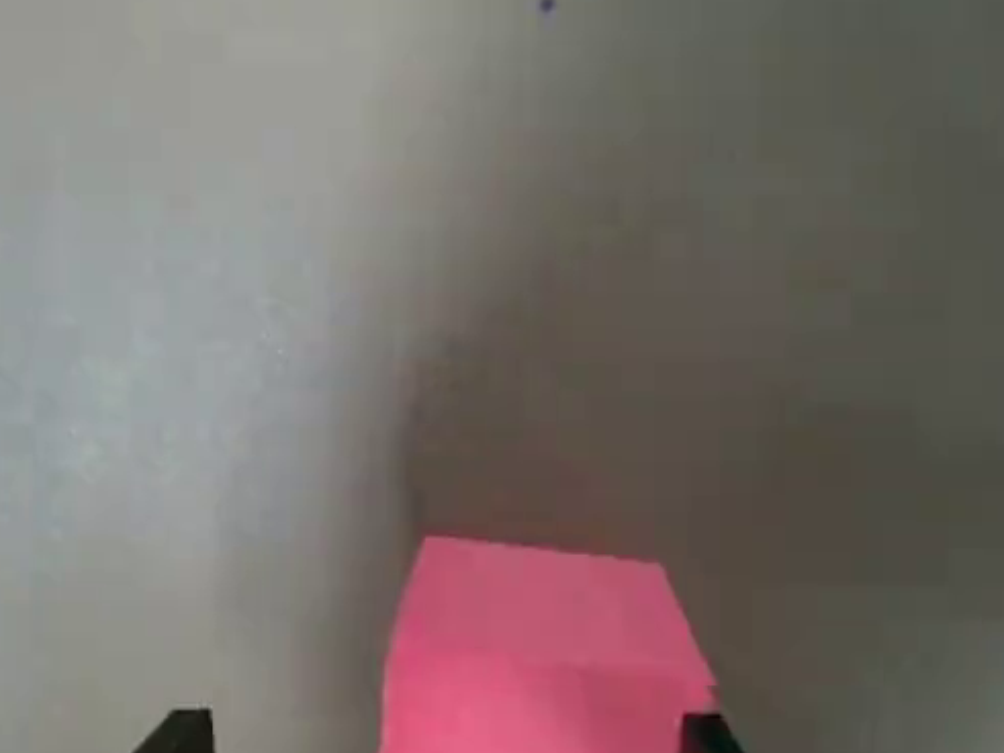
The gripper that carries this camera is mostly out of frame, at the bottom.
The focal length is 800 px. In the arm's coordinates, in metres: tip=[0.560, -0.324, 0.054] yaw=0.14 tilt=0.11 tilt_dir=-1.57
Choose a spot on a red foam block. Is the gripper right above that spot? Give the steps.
Red foam block: pixel (536, 729)
Going straight down, the gripper lands at: (452, 725)
Offset right in the picture ≈ 0.017 m
Offset up in the picture ≈ 0.004 m
Picture right, in the arm's axes = (cos(yaw), sin(yaw)) = (cos(0.14), sin(0.14)) = (0.990, 0.140)
Picture up, in the arm's axes = (-sin(yaw), cos(yaw)) = (-0.140, 0.990)
Move = offset right · picture right + offset up · picture up = 0.017 · (0.990, 0.140) + 0.004 · (-0.140, 0.990) = (0.016, 0.006) m
Target = tip + move = (0.560, -0.324) + (0.016, 0.006) = (0.576, -0.318) m
Distance to move = √(0.016² + 0.006²) = 0.017 m
Lined up (within 0.02 m)? 0.017 < 0.02, so yes
